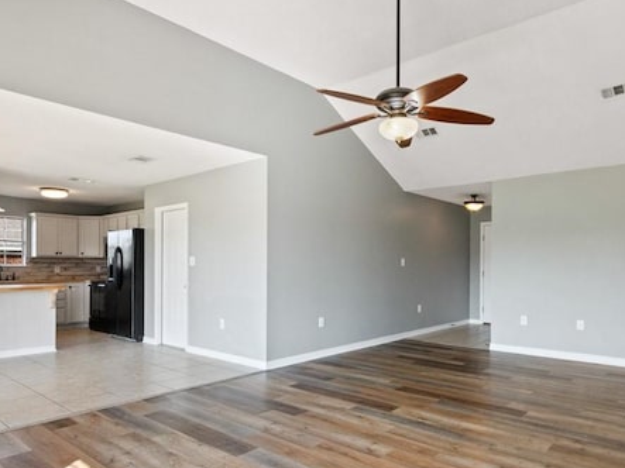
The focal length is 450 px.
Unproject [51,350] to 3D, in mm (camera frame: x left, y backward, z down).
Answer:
(3482, -6406, 1588)

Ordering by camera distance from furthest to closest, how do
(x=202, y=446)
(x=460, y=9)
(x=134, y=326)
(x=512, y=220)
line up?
(x=134, y=326) → (x=512, y=220) → (x=460, y=9) → (x=202, y=446)

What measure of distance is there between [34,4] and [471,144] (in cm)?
454

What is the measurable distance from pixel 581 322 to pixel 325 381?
3366 mm

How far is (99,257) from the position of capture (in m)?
9.81

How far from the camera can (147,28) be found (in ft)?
13.3

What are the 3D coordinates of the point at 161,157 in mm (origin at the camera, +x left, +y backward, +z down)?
(1679, -5373, -856)

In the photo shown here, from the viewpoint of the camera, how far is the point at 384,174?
684cm

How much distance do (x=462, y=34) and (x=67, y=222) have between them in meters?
8.25

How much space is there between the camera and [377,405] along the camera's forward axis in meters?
3.75

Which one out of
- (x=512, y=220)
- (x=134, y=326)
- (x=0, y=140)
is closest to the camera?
(x=0, y=140)

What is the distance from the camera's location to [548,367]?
16.2 feet

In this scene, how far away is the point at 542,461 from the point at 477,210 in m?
6.46

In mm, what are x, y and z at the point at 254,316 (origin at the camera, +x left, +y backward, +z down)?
(650, -5260, 964)

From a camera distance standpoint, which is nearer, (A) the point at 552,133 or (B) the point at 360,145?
(A) the point at 552,133

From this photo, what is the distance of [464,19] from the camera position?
3.78 metres

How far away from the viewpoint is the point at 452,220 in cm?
835

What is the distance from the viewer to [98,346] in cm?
681

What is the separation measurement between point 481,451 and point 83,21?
13.9ft

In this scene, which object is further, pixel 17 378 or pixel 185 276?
pixel 185 276

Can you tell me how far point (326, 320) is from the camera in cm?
585

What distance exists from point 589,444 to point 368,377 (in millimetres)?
2295

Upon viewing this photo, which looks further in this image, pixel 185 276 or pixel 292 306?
pixel 185 276
